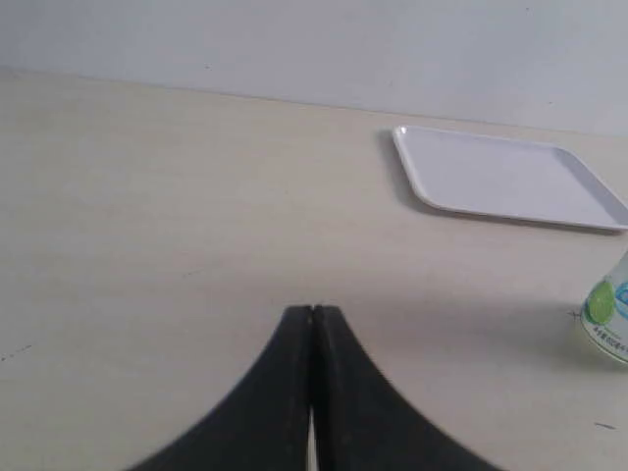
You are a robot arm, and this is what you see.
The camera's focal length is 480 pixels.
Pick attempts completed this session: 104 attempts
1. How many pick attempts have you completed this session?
I have completed 104 pick attempts this session.
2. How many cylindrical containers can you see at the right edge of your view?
Just one
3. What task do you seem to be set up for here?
Probably moving objects on a tabletop
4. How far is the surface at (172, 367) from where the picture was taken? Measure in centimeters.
31.2
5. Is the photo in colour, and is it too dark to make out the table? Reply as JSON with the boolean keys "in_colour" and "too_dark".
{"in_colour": true, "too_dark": false}
